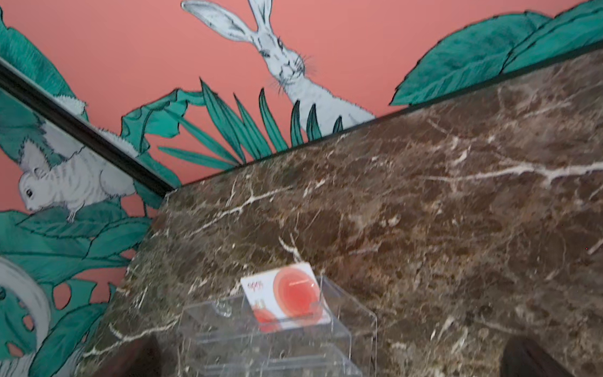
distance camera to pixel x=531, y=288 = 0.304 metres
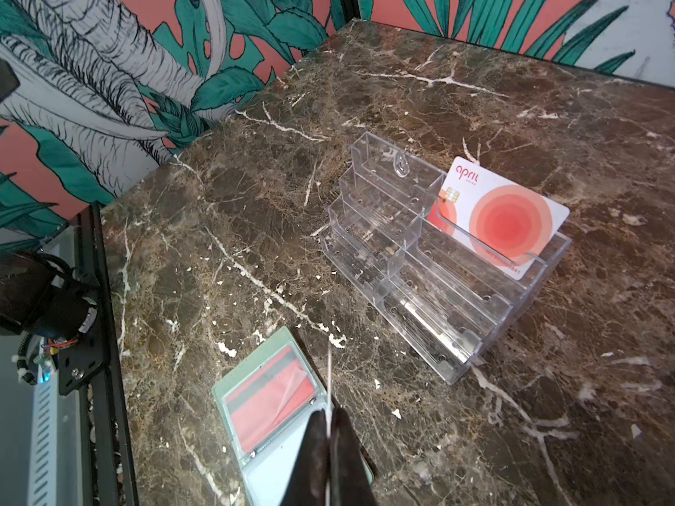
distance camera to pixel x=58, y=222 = 0.591 metres
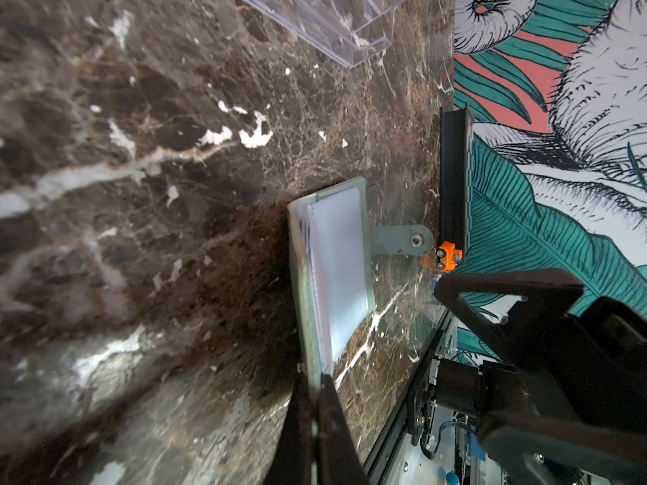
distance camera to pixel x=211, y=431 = 0.112 metres
